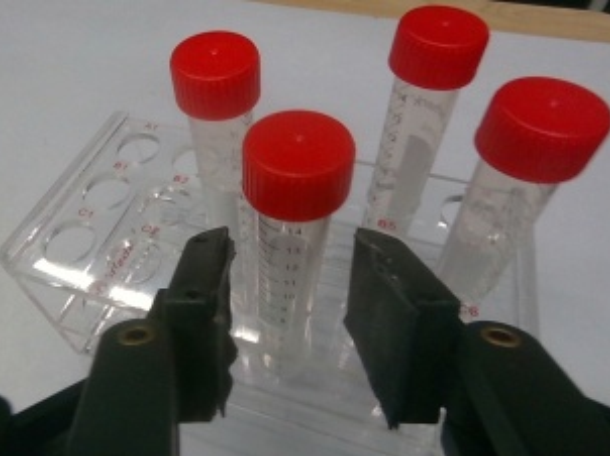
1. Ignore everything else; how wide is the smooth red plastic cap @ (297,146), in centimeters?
1.6 cm.
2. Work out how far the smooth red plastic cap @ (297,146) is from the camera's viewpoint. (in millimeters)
67 mm.
